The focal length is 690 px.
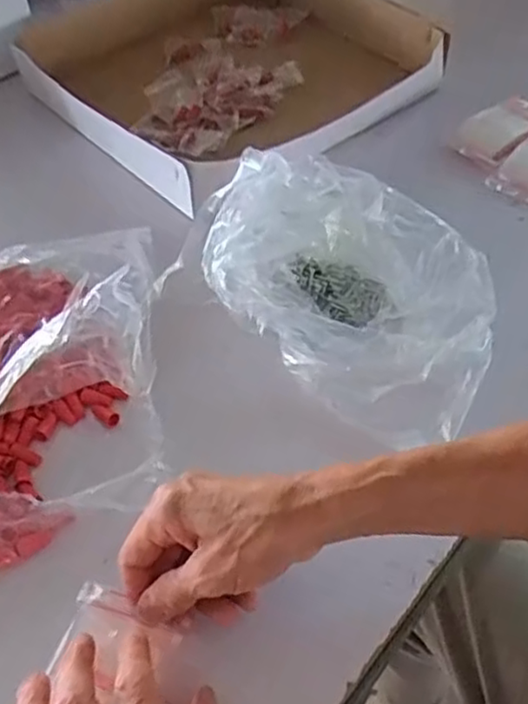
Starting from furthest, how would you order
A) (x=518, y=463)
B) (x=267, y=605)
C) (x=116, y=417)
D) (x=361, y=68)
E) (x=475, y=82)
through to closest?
(x=475, y=82) > (x=361, y=68) > (x=116, y=417) > (x=267, y=605) > (x=518, y=463)

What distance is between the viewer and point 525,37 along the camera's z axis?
1.112m

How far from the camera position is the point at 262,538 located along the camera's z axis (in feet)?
1.154

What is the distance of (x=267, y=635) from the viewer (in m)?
0.394

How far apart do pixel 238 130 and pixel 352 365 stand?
37.4 centimetres

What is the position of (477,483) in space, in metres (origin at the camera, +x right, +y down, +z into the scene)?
(0.110, 0.068, 0.354)

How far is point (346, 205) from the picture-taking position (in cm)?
57.5

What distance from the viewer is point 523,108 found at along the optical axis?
731 mm

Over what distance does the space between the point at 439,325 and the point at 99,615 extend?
0.309 metres

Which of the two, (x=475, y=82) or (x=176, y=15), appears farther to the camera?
(x=475, y=82)

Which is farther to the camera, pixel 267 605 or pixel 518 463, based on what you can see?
pixel 267 605

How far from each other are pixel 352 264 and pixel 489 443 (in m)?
0.271

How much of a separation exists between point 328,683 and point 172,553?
0.115 metres

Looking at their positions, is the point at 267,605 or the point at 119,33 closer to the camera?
the point at 267,605

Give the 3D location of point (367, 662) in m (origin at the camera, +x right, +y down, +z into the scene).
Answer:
(0.059, 0.177, 0.383)

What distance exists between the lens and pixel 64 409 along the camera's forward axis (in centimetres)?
51.9

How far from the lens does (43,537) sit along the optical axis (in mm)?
440

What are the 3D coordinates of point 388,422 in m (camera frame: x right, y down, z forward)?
(0.087, 0.050, 0.484)

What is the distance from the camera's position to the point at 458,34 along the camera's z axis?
3.810ft

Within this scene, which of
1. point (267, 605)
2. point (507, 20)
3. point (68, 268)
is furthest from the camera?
point (507, 20)

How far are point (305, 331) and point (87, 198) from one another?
377 mm

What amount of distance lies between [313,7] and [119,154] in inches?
13.17

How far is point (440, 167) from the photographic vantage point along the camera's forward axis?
687mm
